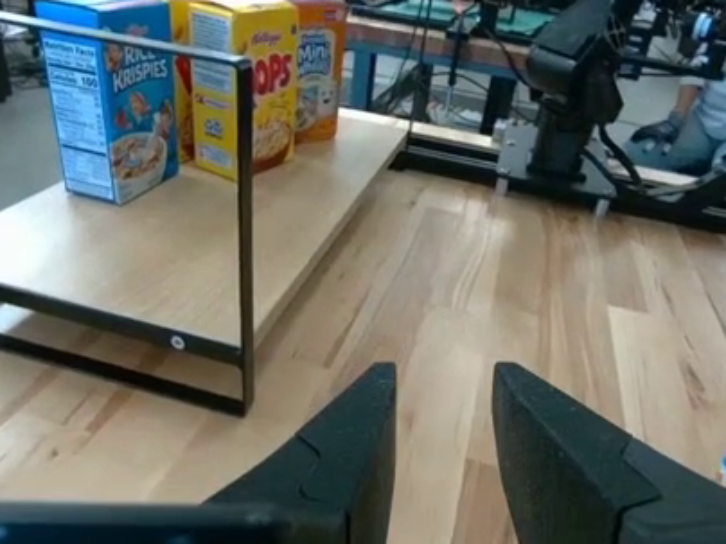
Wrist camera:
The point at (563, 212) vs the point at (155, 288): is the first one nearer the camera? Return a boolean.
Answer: False
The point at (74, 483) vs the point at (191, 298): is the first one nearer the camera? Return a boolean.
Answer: True
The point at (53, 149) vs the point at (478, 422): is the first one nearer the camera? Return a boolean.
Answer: False
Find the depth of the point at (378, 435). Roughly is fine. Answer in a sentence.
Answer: Looking through the camera, the point at (378, 435) is about 74 mm away.
